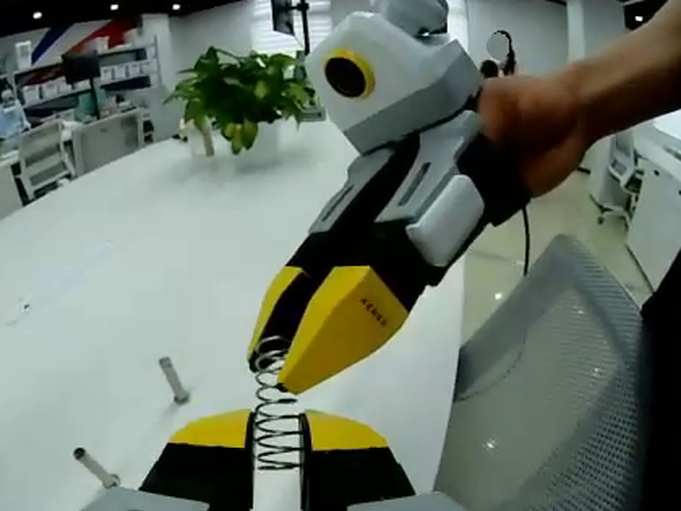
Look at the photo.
**I want the one farther from the camera, the point at 485,252 or the point at 292,364.
Options: the point at 292,364 | the point at 485,252**
the point at 485,252

**Work out how far the point at 383,424 is from the camera's viewpoint.
Options: 48.0 centimeters | 27.2 centimeters**
27.2 centimeters

**need distance the point at 292,364 to the point at 18,310
Options: 53.2 centimeters | 76.7 centimeters**
53.2 centimeters

